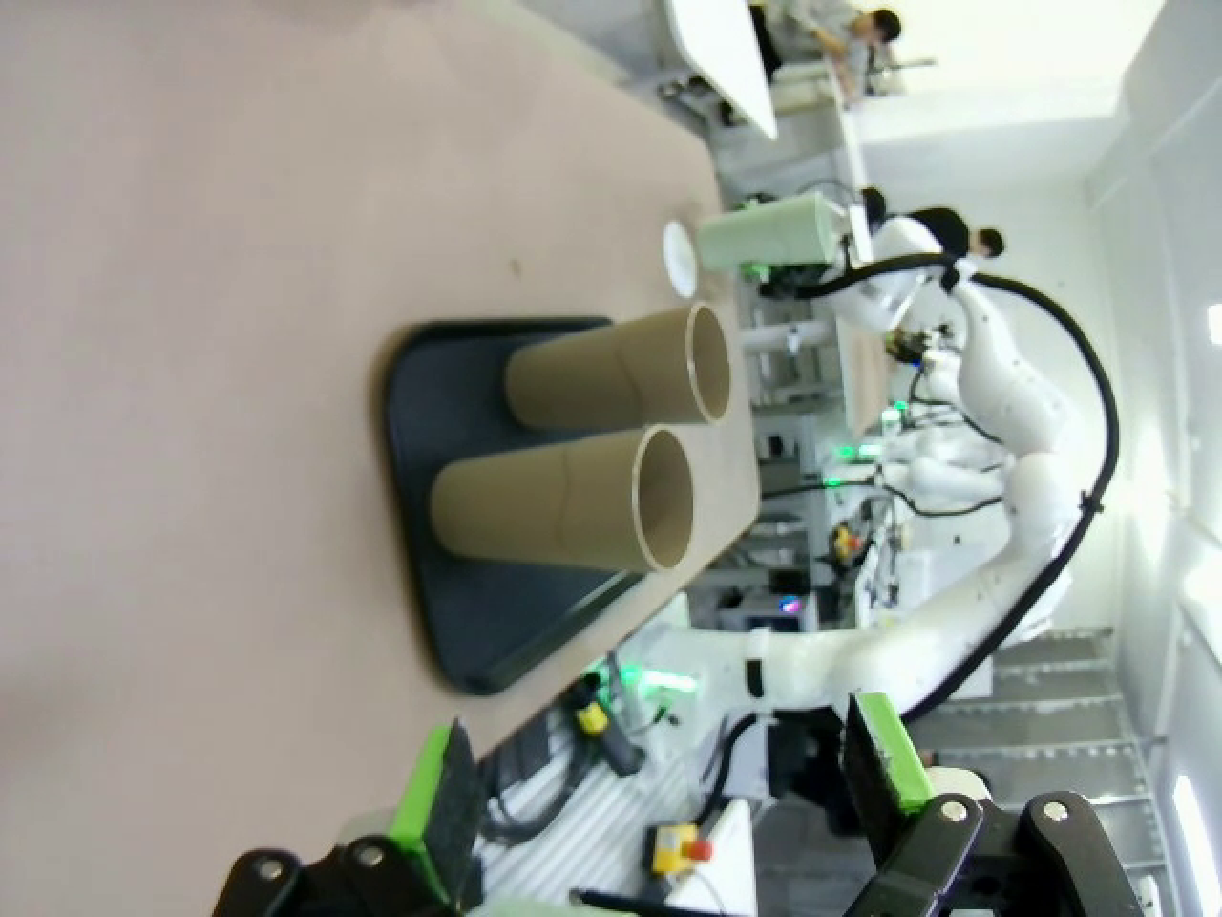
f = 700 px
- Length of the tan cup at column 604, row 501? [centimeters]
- About 16.8cm, I think.
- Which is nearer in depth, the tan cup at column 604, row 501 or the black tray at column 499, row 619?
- The tan cup is closer to the camera.
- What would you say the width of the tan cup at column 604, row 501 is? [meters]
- Something like 0.070m.
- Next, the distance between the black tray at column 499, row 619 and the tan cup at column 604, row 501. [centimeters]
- Just about 18.4cm.
